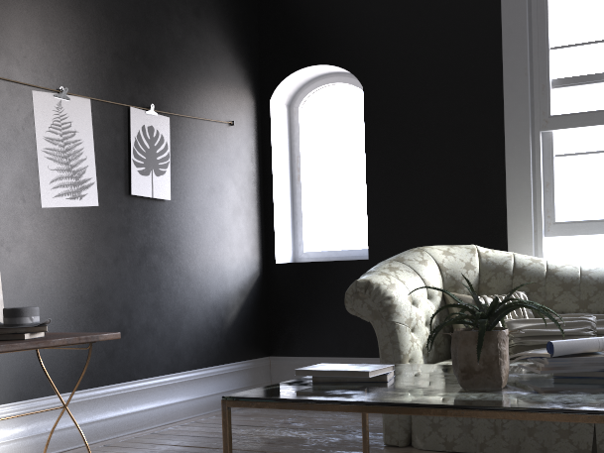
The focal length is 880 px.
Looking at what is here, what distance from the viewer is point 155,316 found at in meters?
5.90

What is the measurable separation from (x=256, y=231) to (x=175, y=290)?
45.6 inches

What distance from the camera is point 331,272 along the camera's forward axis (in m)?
6.86

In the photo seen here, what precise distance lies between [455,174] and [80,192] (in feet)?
8.67

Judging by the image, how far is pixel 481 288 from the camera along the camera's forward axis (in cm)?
547

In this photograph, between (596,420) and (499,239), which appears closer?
(596,420)

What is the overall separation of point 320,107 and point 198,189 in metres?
1.47

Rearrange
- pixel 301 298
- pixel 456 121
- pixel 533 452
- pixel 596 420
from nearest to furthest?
1. pixel 596 420
2. pixel 533 452
3. pixel 456 121
4. pixel 301 298

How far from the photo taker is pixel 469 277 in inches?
213

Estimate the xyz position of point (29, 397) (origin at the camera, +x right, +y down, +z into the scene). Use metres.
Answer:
(-1.52, 0.96, 4.91)

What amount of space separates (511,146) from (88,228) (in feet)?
9.38

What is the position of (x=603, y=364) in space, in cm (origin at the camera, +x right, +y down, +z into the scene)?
(106, 48, 300)

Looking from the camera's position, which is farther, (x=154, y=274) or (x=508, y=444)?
(x=154, y=274)

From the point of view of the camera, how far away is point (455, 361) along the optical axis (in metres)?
2.91

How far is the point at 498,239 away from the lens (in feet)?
20.4

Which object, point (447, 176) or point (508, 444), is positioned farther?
point (447, 176)

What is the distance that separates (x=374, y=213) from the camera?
6700 millimetres

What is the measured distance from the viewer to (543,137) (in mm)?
6027

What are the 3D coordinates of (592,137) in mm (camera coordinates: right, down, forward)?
(1953, -600, 5890)

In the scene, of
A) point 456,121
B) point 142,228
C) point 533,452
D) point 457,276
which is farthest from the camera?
point 456,121

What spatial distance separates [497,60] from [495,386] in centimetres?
391

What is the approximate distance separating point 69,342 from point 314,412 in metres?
2.48

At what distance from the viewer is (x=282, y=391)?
3.00 meters
